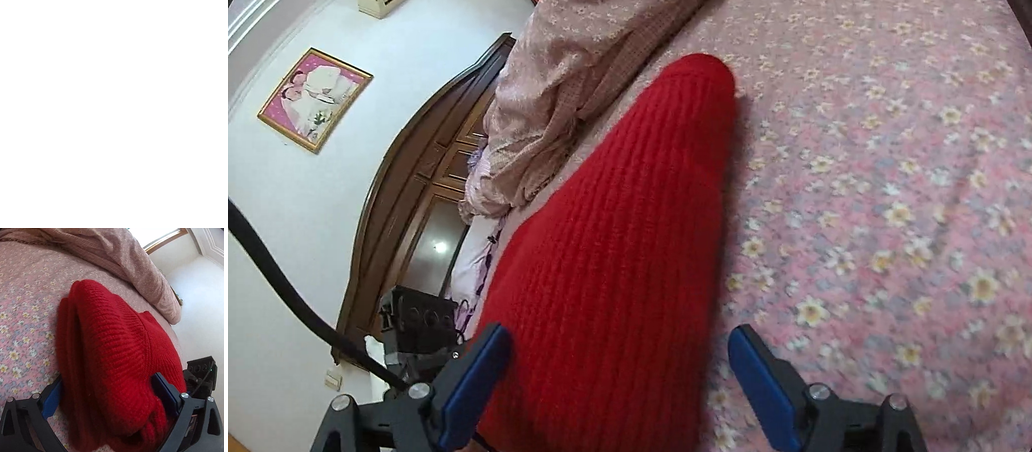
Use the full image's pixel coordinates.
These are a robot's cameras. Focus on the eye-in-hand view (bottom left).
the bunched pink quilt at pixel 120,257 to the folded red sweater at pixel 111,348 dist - 33.2cm
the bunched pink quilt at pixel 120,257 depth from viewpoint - 26.5cm
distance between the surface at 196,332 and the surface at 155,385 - 198.9cm
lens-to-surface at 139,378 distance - 8.5cm
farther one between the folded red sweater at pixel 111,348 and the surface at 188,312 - The surface at 188,312
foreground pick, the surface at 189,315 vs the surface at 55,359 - The surface at 55,359
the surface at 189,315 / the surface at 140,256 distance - 189.4cm
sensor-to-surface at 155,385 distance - 9.2cm
